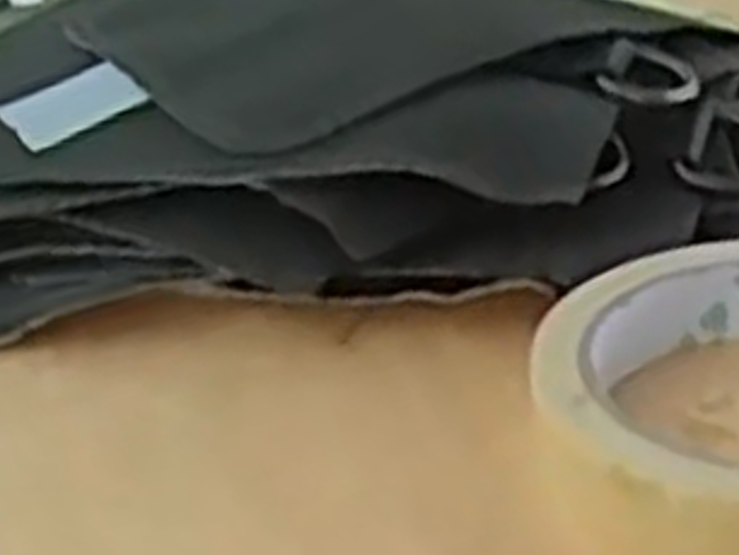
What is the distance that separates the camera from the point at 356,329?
384 mm

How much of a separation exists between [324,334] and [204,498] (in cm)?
5.8

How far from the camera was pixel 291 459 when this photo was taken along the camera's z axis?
1.153 ft

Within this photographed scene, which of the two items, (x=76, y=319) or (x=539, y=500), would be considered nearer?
(x=539, y=500)

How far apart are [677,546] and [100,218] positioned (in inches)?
6.30

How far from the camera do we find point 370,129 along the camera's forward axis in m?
0.40

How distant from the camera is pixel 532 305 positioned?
1.237ft

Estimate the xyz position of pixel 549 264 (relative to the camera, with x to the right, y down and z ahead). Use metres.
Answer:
(0.038, -0.003, 0.379)

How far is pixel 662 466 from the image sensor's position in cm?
31.1

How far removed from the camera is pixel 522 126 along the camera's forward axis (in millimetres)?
400

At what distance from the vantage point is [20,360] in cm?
38.8

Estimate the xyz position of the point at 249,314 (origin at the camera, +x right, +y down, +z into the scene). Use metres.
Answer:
(-0.026, 0.008, 0.395)

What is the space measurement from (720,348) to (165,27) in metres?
0.18

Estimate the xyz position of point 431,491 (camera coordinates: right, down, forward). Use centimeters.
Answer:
(1.2, 4.1, 34.0)

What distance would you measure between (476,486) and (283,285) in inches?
3.08

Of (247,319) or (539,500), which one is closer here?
(539,500)

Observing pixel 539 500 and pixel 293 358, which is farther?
pixel 293 358

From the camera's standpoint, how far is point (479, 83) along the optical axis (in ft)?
1.34

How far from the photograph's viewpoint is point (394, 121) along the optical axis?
399mm

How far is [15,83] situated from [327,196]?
0.11 m

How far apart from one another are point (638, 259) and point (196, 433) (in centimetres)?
9.9
